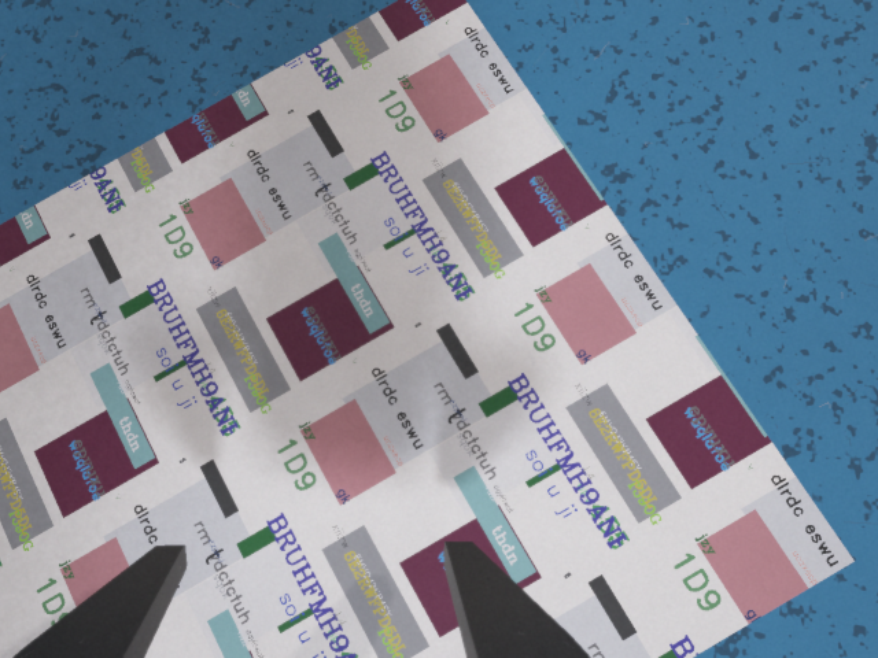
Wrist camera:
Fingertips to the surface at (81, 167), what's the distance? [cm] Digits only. 14.1
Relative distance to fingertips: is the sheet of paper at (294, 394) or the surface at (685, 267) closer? sheet of paper
